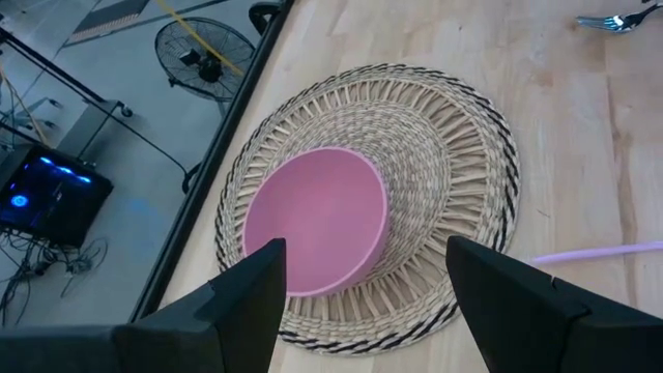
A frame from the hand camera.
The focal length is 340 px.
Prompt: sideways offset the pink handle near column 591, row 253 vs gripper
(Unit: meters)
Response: In the left-right direction, the pink handle near column 591, row 253 is displaced from the claw by 0.202 meters right.

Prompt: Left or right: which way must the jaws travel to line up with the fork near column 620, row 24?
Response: Compared with the jaws, the fork near column 620, row 24 is off to the right.

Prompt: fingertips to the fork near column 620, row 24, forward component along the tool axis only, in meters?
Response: Along the gripper's pointing direction, the fork near column 620, row 24 lies ahead of the fingertips by 0.301 meters.

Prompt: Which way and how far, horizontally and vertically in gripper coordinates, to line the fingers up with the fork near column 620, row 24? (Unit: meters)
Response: The in-plane displacement from the gripper axis to the fork near column 620, row 24 amounts to 0.296 meters right and 0.100 meters up.

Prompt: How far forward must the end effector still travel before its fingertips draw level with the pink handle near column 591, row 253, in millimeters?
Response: For the fingertips to be even with the pink handle near column 591, row 253, the arm must advance 145 millimeters.

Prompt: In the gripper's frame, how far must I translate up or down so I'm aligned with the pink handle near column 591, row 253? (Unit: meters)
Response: The gripper's vertical error to the pink handle near column 591, row 253, expressed in its own frame, is 0.088 meters down.

